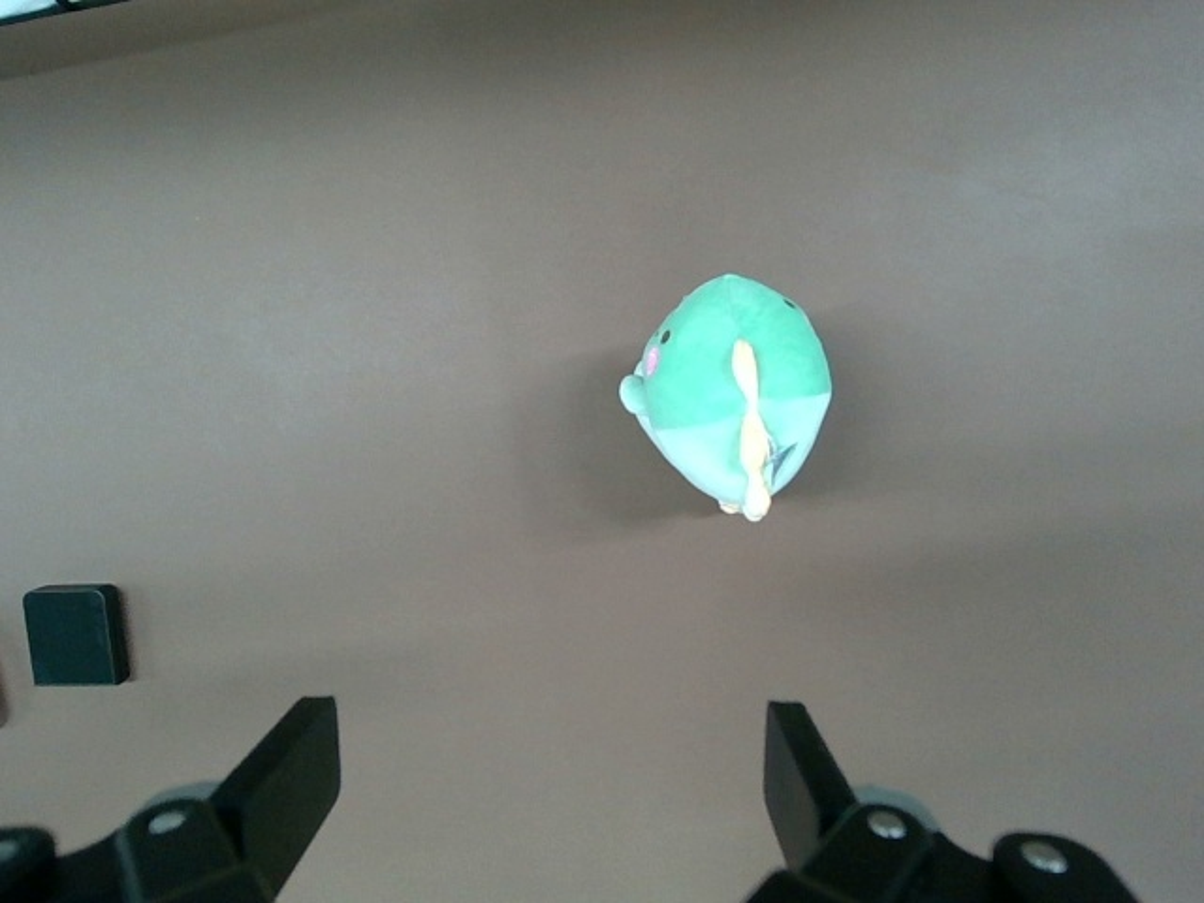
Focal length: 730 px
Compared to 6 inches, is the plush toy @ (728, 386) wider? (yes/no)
no
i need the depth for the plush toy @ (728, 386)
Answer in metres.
Roughly 0.372 metres.
